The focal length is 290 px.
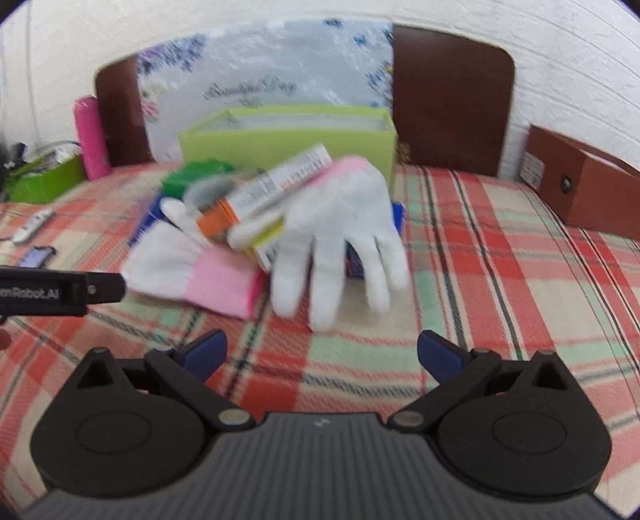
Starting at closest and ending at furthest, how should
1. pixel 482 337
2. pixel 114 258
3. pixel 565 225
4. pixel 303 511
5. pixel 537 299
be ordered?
pixel 303 511, pixel 482 337, pixel 537 299, pixel 114 258, pixel 565 225

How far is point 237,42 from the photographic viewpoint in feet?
1.282

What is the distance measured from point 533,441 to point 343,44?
1.649 feet

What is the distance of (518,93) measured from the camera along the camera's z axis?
0.377 metres

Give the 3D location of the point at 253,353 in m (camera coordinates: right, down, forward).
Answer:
(-0.046, 0.065, 0.194)

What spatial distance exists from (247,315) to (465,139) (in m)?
0.444

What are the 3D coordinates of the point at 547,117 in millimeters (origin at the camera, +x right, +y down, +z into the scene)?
(421, -263, 386)

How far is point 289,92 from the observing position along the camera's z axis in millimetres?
437

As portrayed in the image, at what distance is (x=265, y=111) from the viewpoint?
45.4 cm

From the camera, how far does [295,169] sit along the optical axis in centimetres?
23.2

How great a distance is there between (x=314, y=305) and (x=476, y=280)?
158mm

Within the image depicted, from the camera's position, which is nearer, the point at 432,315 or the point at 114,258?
the point at 432,315

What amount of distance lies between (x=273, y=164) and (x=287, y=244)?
0.188m

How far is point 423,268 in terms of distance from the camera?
0.876 feet

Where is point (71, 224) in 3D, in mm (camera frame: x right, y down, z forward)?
(-393, -54, 345)

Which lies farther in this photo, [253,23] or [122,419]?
[253,23]

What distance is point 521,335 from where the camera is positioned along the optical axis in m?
0.199

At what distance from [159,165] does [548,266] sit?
2.189 feet

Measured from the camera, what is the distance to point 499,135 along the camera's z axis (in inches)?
16.25

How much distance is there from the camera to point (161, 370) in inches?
2.79

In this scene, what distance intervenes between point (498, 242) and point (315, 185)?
22.1 centimetres

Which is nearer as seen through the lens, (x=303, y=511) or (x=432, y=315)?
(x=303, y=511)

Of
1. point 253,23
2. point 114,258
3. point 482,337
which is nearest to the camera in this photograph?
point 482,337
